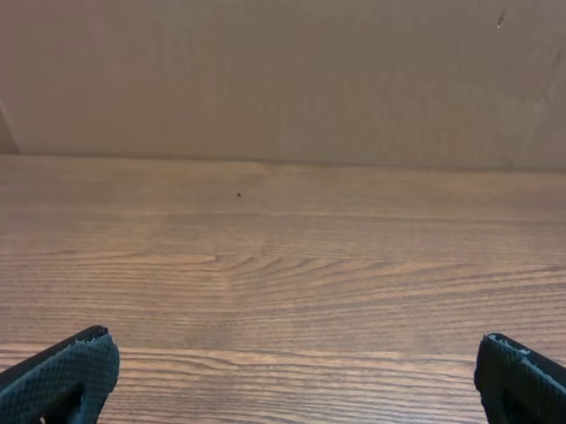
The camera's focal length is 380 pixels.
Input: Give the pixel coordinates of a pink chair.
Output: not visible
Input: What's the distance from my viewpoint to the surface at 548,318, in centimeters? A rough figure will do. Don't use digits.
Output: thirty-three centimetres
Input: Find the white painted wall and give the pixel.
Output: no white painted wall visible
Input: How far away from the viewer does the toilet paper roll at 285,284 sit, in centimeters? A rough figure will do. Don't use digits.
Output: toilet paper roll not visible
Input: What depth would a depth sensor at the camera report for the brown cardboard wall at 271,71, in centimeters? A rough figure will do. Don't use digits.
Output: fifty-four centimetres
